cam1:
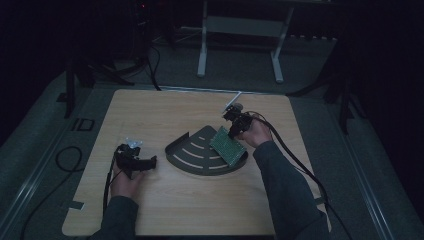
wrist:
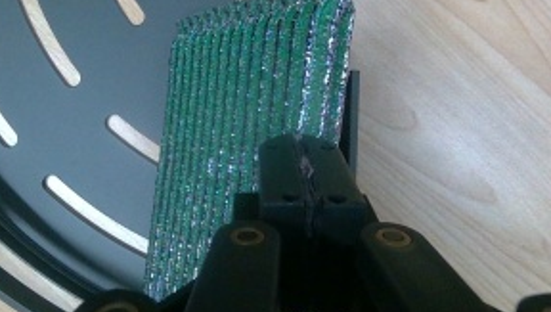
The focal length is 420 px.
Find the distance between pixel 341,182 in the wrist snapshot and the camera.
8.7 cm

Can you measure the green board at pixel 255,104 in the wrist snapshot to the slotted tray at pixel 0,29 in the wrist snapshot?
13.3 cm

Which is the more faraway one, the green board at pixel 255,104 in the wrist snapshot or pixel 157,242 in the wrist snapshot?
Pixel 157,242 in the wrist snapshot

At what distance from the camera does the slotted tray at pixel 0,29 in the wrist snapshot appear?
18.2 cm

